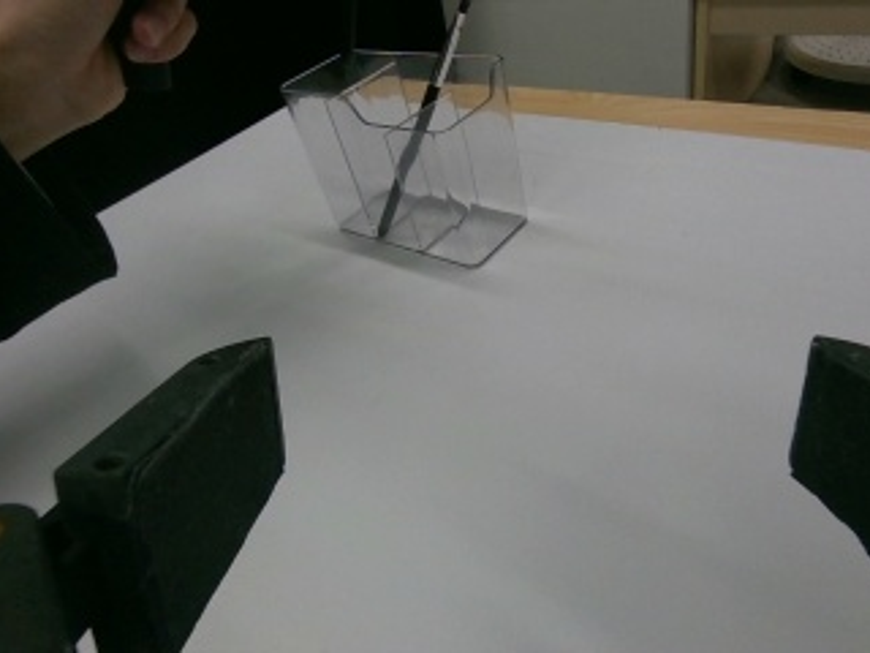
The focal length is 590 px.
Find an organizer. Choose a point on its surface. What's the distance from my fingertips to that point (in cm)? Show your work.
Where the fingertips would meet: pixel (529, 360), depth ≈ 11.2 cm
Organizer: pixel (433, 151), depth ≈ 29.8 cm
Forward = object depth - fingertip depth = 29.8 - 11.2 = 18.6 cm
Right of the fingertips ≈ -3.4 cm
Down from the fingertips ≈ -9.4 cm
Distance = √(forward² + right² + down²) = √(18.6² + (-3.4)² + (-9.4)²) = 21.1 cm
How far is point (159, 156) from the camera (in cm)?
113.9
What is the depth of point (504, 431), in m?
0.255
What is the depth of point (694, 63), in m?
1.400
